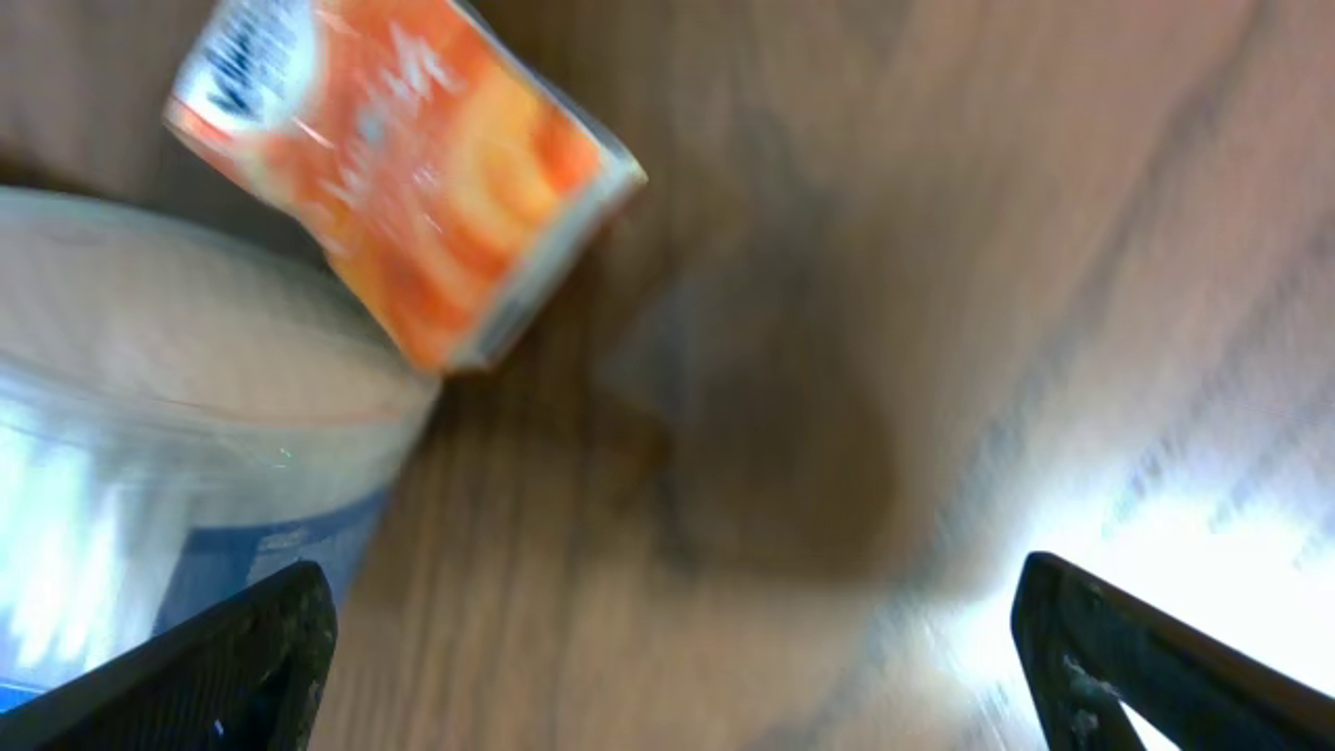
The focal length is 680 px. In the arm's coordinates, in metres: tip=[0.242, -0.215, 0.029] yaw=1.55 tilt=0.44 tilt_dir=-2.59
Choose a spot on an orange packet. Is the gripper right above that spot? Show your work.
Orange packet: pixel (359, 105)
Going straight down, the gripper lands at: (713, 533)
Error right in the picture ≈ -0.055 m
Error up in the picture ≈ 0.078 m
Picture right, in the arm's axes = (cos(yaw), sin(yaw)) = (cos(1.55), sin(1.55)) = (0.021, 1.000)
Picture up, in the arm's axes = (-sin(yaw), cos(yaw)) = (-1.000, 0.021)
Move = error right · picture right + error up · picture up = -0.055 · (0.021, 1.000) + 0.078 · (-1.000, 0.021) = (-0.079, -0.053) m
New position = tip + move = (0.242, -0.215) + (-0.079, -0.053) = (0.163, -0.268) m
Distance to move = √((-0.079)² + (-0.053)²) = 0.095 m
Lined up (within 0.02 m)? 0.095 ≥ 0.02, so no
